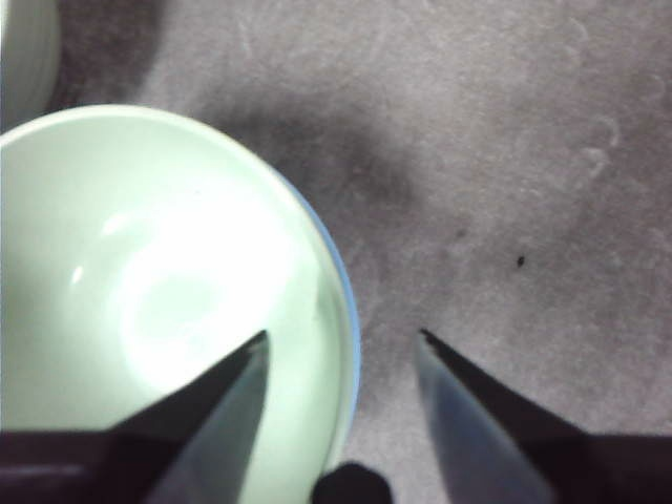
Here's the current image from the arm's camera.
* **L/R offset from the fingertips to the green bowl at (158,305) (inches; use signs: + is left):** 3
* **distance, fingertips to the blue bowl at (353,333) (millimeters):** 4
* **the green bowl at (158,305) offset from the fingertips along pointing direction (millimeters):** 53
